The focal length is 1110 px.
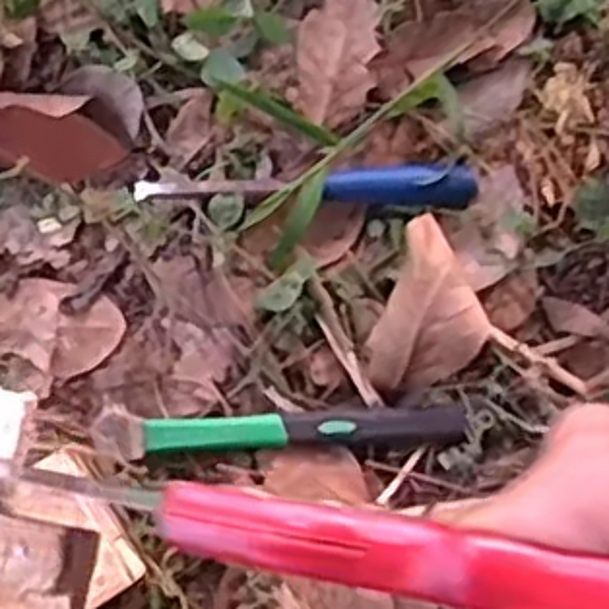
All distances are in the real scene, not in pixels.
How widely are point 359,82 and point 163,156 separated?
14.4cm

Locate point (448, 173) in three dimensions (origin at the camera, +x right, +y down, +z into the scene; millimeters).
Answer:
(98, -89, 747)

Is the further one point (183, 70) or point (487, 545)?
point (183, 70)

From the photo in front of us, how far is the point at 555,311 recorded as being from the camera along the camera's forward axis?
0.76 metres

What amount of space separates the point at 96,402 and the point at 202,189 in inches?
6.17

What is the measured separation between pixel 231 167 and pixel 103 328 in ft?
0.45

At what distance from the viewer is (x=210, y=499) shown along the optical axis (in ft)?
1.04

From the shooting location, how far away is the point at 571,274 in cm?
75.4

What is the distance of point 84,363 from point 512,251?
29.5 cm

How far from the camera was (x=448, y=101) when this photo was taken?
2.447 ft

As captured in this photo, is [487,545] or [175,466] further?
[175,466]

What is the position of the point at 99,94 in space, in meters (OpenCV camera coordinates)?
(-0.139, -0.144, 0.752)

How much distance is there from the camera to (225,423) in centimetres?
73.4

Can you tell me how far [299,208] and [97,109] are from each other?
0.15 meters

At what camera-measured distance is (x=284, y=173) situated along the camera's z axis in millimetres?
762

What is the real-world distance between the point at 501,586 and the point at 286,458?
17.99 inches

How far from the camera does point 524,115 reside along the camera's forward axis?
0.75 m

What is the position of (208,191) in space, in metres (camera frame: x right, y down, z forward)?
(-0.063, -0.076, 0.734)

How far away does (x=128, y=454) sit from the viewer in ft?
2.39

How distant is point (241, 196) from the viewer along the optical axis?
0.73m
